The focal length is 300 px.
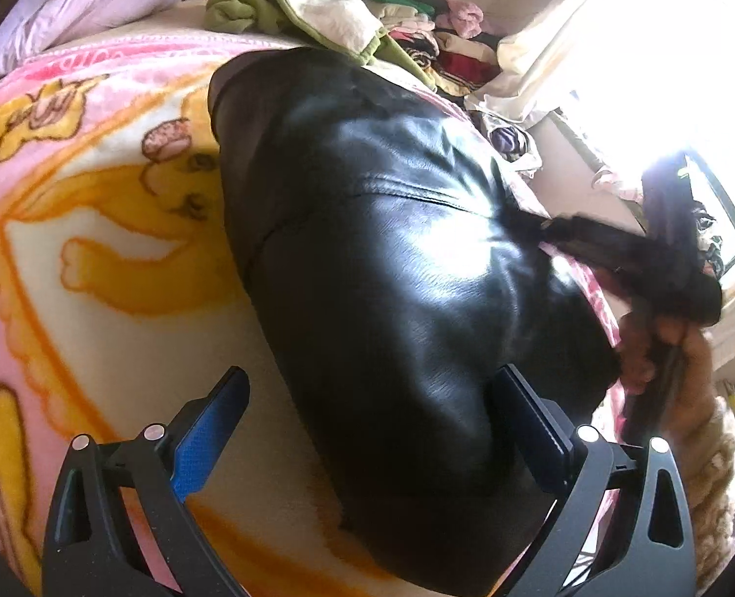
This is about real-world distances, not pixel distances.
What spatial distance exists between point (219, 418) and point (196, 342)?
0.06 meters

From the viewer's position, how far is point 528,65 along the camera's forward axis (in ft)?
3.80

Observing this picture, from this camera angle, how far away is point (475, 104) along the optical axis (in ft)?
4.33

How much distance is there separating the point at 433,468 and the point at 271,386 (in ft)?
0.28

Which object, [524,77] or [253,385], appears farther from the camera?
[524,77]

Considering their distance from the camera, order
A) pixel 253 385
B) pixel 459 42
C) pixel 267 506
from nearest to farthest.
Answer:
pixel 267 506, pixel 253 385, pixel 459 42

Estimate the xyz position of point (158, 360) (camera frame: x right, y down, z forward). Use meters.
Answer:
(-0.096, 0.029, 0.113)

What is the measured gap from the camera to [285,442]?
123mm

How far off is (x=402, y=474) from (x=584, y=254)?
0.19 meters

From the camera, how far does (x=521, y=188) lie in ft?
1.62

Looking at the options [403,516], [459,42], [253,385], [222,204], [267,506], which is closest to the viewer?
[403,516]

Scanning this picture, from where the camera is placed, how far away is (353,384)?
8.7cm

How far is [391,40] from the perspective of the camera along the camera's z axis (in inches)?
27.58

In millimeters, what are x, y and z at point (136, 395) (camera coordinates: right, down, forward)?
(-102, 44, 99)

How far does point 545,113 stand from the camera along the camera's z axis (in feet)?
4.39

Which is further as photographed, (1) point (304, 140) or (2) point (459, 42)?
(2) point (459, 42)

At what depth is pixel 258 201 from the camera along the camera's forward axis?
10.9 cm

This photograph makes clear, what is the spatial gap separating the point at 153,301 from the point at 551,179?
1850 mm

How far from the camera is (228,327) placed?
140 mm

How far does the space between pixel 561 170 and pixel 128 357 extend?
1.90 m

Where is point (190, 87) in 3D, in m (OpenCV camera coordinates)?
(-0.195, -0.230, 0.228)

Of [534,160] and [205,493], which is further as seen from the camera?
[534,160]

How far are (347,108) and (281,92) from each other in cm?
3.3
